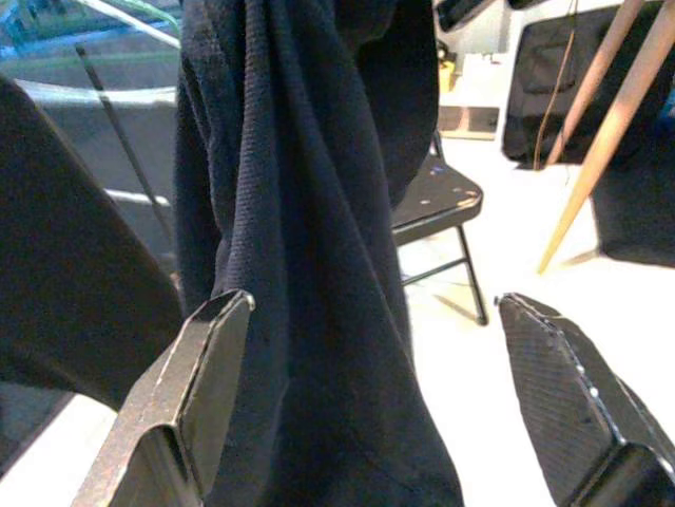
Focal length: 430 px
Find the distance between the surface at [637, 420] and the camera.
7 centimetres
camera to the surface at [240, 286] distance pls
12 centimetres
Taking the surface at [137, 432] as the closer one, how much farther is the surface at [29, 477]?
80 centimetres
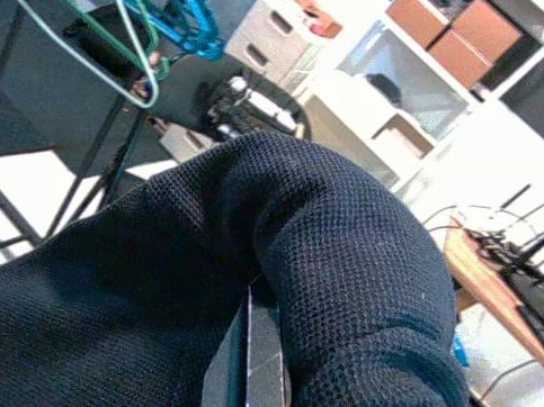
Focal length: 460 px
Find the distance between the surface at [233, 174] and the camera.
10 centimetres
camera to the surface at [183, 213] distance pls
10 centimetres
